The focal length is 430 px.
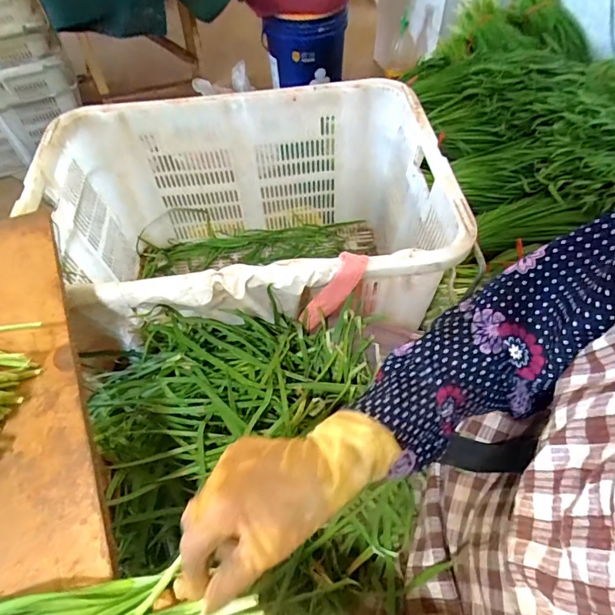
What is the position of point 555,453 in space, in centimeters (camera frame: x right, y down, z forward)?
(13.8, 8.1, 24.1)

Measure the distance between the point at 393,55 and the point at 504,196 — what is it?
3.334ft

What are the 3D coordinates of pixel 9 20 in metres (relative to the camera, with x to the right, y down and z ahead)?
(-0.806, -0.778, 1.173)

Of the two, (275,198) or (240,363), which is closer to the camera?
(240,363)

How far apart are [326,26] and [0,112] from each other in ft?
3.515

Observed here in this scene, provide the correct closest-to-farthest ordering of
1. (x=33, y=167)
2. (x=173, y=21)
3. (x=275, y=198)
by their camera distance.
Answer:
(x=33, y=167) → (x=275, y=198) → (x=173, y=21)

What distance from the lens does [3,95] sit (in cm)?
131.7

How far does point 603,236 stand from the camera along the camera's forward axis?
28.8cm

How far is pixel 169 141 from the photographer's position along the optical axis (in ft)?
2.851

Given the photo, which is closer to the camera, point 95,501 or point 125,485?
point 95,501

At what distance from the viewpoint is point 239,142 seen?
0.885 metres

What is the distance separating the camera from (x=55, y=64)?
1.305 metres

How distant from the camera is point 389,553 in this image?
0.442 m

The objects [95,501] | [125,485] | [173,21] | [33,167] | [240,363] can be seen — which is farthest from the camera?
[173,21]

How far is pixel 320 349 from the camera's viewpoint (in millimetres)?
597

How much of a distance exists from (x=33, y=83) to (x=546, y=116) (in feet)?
4.700

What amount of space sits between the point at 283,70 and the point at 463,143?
33.49 inches

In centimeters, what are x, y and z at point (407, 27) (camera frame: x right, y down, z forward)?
(35.1, -98.2, 152.6)

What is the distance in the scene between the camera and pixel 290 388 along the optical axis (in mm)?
547

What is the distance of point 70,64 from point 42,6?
45.1 cm

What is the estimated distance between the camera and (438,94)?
110.7cm

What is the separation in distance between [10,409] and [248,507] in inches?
10.98

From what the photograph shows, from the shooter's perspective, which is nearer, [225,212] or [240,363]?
[240,363]
